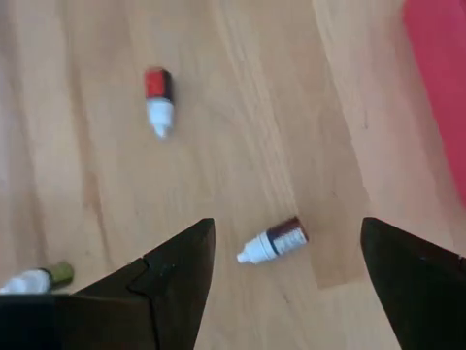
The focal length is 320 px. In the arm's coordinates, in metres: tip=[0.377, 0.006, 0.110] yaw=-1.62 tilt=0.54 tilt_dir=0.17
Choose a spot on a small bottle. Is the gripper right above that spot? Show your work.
Small bottle: at (284, 237)
Spot straight below the gripper: (293, 230)
Gap right in the image ≈ -0.006 m
Gap up in the image ≈ -0.004 m
Image right, in the arm's axes = (cos(yaw), sin(yaw)) = (cos(-1.62), sin(-1.62)) = (-0.049, -0.999)
Image up, in the arm's axes = (-sin(yaw), cos(yaw)) = (0.999, -0.049)
Move = gap right × image right + gap up × image up = -0.006 × (-0.049, -0.999) + (-0.004) × (0.999, -0.049) = (-0.004, 0.006) m
Target = tip + move = (0.377, 0.006) + (-0.004, 0.006) = (0.373, 0.012) m
Distance to move = √((-0.004)² + 0.006²) = 0.007 m
Lined up (within 0.02 m)? 0.007 < 0.02, so yes
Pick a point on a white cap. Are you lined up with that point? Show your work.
White cap: at (159, 105)
Spot straight below the gripper: (293, 230)
Gap right in the image ≈ -0.090 m
Gap up in the image ≈ 0.085 m
Image right, in the arm's axes = (cos(yaw), sin(yaw)) = (cos(-1.62), sin(-1.62)) = (-0.049, -0.999)
Image up, in the arm's axes = (-sin(yaw), cos(yaw)) = (0.999, -0.049)
Move = gap right × image right + gap up × image up = -0.090 × (-0.049, -0.999) + 0.085 × (0.999, -0.049) = (0.089, 0.086) m
Target = tip + move = (0.377, 0.006) + (0.089, 0.086) = (0.466, 0.092) m
Distance to move = √(0.089² + 0.086²) = 0.124 m
Lined up (within 0.02 m)? 0.124 ≥ 0.02, so no
